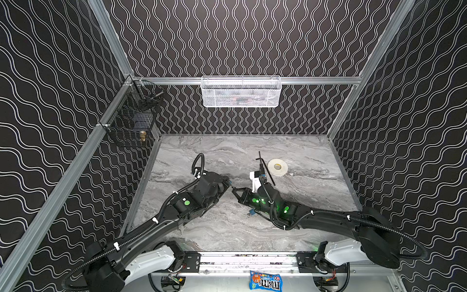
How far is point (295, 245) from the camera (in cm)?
80.7
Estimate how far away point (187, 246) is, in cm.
80.4
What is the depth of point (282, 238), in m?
0.823
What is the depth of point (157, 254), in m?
0.591
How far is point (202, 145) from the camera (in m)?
1.171
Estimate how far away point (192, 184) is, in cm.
57.4
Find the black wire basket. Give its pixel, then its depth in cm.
(129, 123), 95.0 cm
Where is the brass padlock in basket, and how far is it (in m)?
(142, 133), 0.824 m
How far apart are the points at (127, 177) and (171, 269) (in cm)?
50.4
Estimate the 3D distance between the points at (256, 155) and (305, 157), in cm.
29.7
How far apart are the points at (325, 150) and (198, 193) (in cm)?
91.9
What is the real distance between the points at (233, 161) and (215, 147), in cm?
15.9
